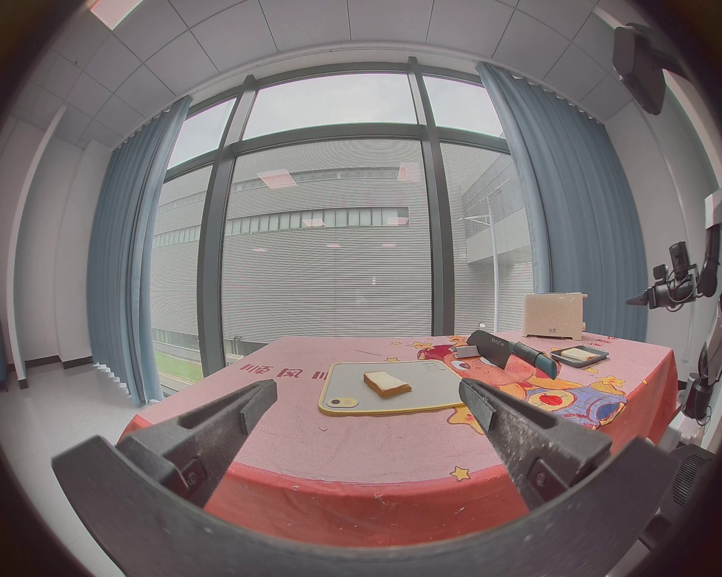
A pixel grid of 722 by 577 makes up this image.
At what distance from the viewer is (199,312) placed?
1031mm

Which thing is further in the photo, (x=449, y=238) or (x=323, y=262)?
(x=323, y=262)

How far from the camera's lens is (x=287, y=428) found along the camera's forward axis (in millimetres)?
212

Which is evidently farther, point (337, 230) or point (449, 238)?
point (337, 230)

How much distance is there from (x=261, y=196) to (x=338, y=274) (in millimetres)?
760

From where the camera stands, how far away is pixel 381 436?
20.2 cm

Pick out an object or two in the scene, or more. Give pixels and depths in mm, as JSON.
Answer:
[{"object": "board", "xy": [429, 388], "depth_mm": 311}]

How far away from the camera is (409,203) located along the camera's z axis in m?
1.10

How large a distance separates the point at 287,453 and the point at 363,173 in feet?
4.29

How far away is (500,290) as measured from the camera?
1.03m

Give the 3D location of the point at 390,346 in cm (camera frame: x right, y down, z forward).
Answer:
(9.4, 18.4, 60.4)

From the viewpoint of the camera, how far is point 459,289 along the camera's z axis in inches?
41.19

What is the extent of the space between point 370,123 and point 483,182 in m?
0.83

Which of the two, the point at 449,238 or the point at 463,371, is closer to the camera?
the point at 463,371

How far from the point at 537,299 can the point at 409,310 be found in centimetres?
64.9

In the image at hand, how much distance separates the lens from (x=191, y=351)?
3.783ft

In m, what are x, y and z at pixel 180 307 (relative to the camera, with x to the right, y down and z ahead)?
(-1.353, 0.147, 1.164)

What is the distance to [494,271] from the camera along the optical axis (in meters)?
1.03
